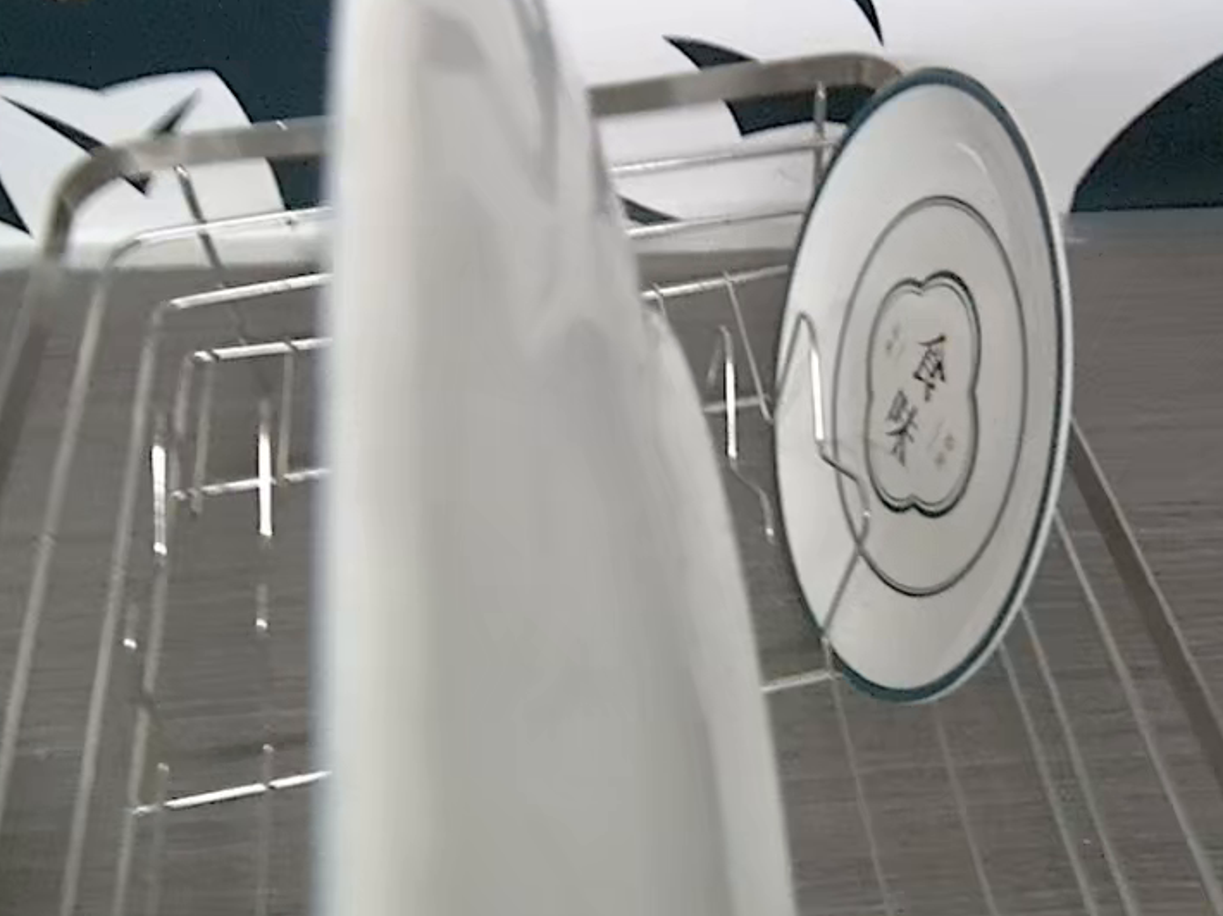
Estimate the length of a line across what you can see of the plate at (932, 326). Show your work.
Real span ≈ 17.5 cm
Edges: (922, 71), (922, 698)
Apparent span = 698 − 71 = 627 px
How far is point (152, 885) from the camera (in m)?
0.362
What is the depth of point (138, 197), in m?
0.542
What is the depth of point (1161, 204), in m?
0.581
